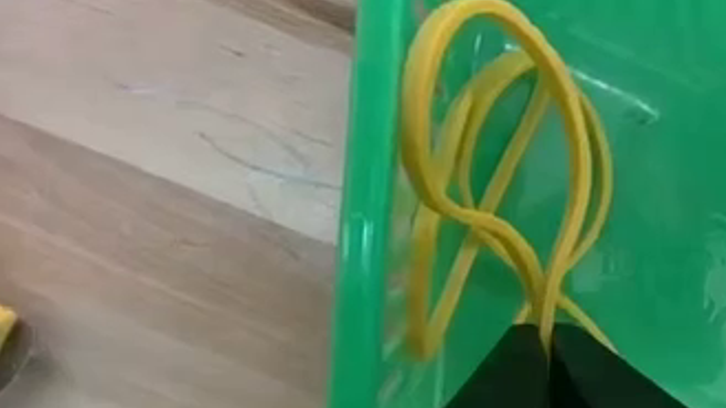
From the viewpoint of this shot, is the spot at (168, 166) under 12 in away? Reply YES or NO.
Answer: YES.
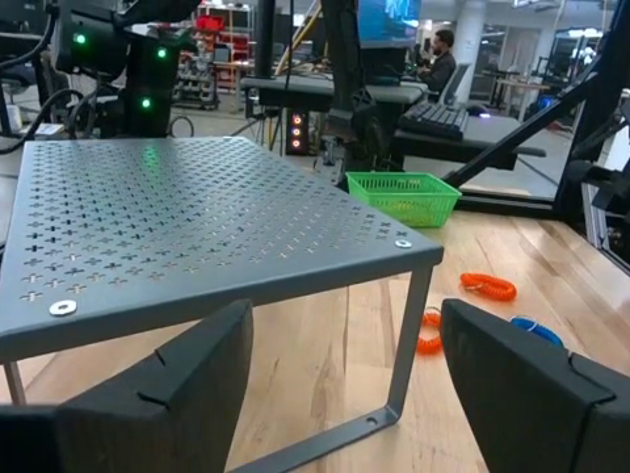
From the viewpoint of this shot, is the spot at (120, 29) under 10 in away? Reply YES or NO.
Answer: NO.
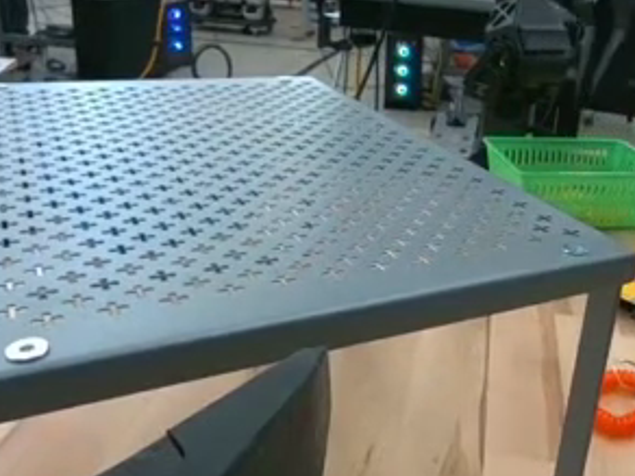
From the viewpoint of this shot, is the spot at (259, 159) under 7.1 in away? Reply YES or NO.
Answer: NO.
